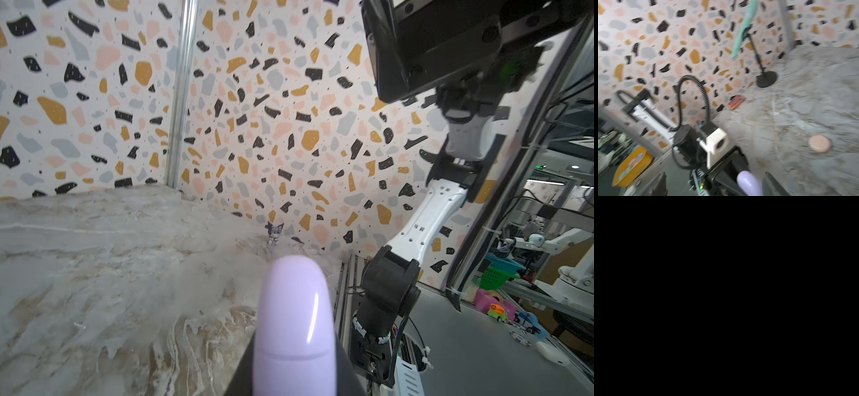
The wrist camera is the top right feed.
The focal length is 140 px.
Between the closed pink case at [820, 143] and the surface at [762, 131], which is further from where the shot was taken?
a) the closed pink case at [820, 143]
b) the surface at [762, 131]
b
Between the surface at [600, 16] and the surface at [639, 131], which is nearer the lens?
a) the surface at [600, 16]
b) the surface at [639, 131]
a
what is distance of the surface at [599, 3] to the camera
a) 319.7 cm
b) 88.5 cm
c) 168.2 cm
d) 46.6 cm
d
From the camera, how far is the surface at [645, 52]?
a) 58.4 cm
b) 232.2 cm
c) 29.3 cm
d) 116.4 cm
a
